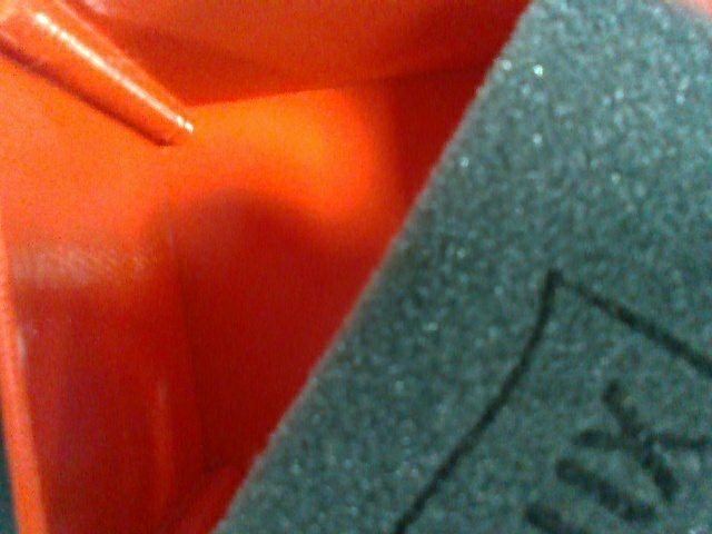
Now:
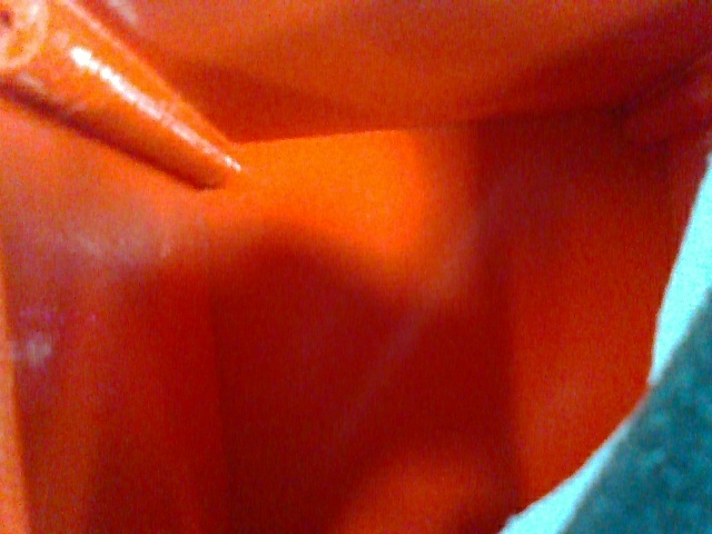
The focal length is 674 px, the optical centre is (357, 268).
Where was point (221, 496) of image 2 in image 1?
[191, 402]
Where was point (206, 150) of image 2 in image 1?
[156, 106]
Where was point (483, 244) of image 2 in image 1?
[400, 181]
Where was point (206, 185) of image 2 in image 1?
[163, 141]
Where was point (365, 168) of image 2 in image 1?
[298, 122]
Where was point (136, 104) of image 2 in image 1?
[89, 59]
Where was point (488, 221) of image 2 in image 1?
[404, 162]
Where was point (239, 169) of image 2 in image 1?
[192, 128]
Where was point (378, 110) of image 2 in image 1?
[300, 69]
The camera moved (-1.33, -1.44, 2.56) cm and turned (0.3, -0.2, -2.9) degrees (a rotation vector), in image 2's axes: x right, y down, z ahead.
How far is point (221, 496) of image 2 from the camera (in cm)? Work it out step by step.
Match in image 1: (191, 402)
Lens distortion: small
With the camera's turn undone = (191, 402) rotated by (-0.3, 0.2, 2.9) degrees = (187, 397)
Parallax in y = 397 - 496 = -99 px
Pixels from centre = 397 - 268 = 129 px
Depth = (focal length × move down - pixels from centre × move ahead) / parallax = (674 × (-1.44) - 129 × 2.56) / (-99) = (-970.56 - 330.24) / (-99) = -1300.8 / (-99) = 13.1 cm
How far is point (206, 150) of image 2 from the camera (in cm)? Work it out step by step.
Match in image 1: (156, 106)
Lens distortion: small
With the camera's turn undone = (156, 106) rotated by (-0.3, 0.2, 2.9) degrees = (167, 100)
Parallax in y = 100 - 150 = -50 px
Pixels from centre = 100 - 268 = -168 px
Depth = (focal length × move down - pixels from centre × move ahead) / parallax = (674 × (-1.44) - (-168) × 2.56) / (-50) = (-970.56 - (-430.08)) / (-50) = -540.48 / (-50) = 10.8 cm
